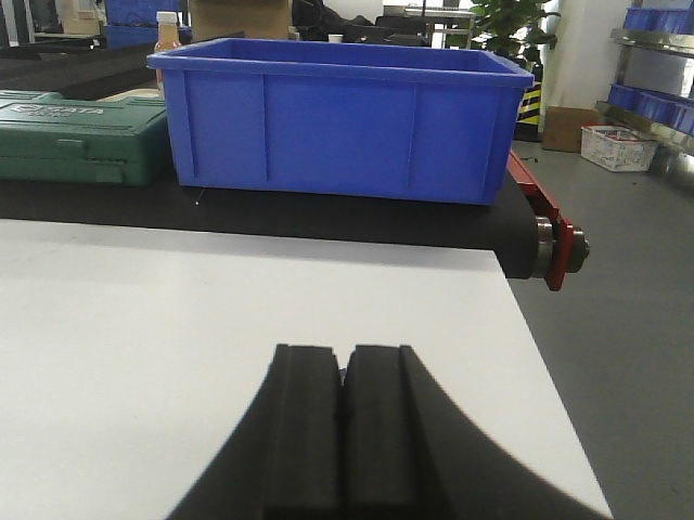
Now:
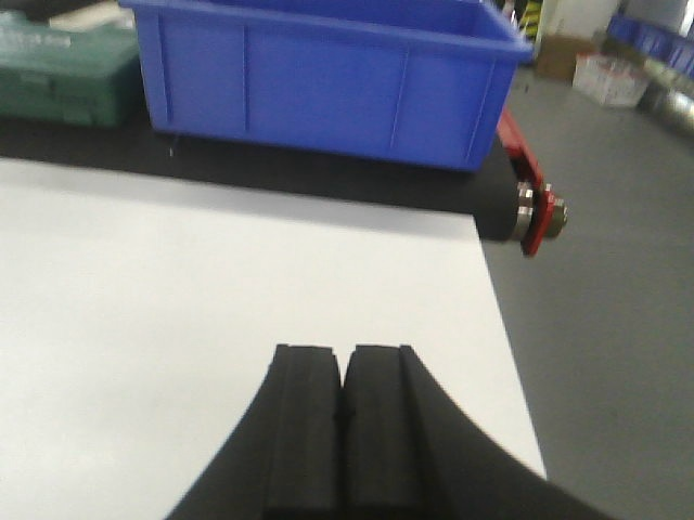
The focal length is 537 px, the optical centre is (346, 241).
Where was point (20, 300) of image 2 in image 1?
[50, 333]
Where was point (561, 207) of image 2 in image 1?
[581, 236]
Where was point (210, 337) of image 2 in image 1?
[238, 359]
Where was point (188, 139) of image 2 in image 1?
[212, 190]
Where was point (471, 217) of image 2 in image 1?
[491, 252]
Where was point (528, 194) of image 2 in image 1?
[547, 228]
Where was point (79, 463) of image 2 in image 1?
[107, 475]
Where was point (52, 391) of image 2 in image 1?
[81, 411]
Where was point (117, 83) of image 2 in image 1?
[146, 144]
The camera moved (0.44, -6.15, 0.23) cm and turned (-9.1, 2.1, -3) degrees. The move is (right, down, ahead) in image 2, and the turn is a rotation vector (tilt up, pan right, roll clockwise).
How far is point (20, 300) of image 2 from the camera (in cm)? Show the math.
Match in image 1: (50, 333)
Lens distortion: small
Corrected for the turn = (50, 333) rotated by (9.1, -2.1, 3) degrees = (25, 232)
Shift in y = 232 - 300 = -68 px
Pixels from centre = 232 - 241 = -9 px
Depth = (focal length * move down - pixels from centre * move ahead) / shift = (537 * (-6.15) - (-9) * 0.23) / (-68) = (-3302.55 - (-2.07)) / (-68) = -3300.48 / (-68) = 48.5 cm
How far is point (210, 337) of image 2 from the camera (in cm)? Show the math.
Match in image 1: (238, 359)
Lens distortion: small
Corrected for the turn = (238, 359) rotated by (9.1, -2.1, 3) degrees = (216, 266)
Shift in y = 266 - 337 = -71 px
Pixels from centre = 266 - 241 = 25 px
Depth = (focal length * move down - pixels from centre * move ahead) / shift = (537 * (-6.15) - 25 * 0.23) / (-71) = (-3302.55 - 5.75) / (-71) = -3308.3 / (-71) = 46.6 cm
